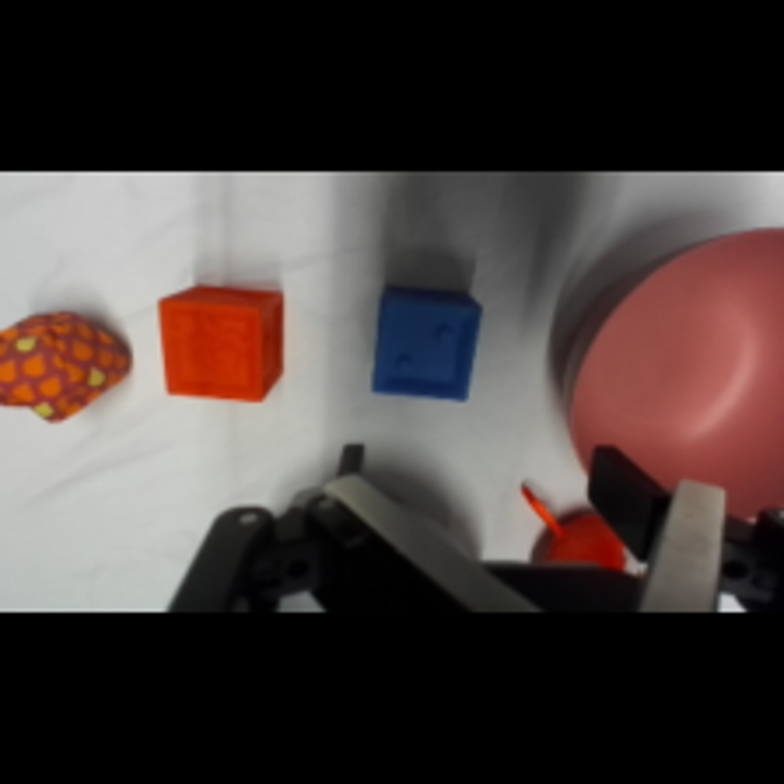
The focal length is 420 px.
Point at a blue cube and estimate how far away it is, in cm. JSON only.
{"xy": [428, 341], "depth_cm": 23.9}
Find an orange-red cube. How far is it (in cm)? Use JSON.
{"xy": [222, 341], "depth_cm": 23.9}
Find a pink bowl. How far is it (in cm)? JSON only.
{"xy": [691, 358], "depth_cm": 28.7}
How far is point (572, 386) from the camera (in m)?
0.240
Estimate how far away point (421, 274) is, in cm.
27.3
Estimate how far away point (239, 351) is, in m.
0.241
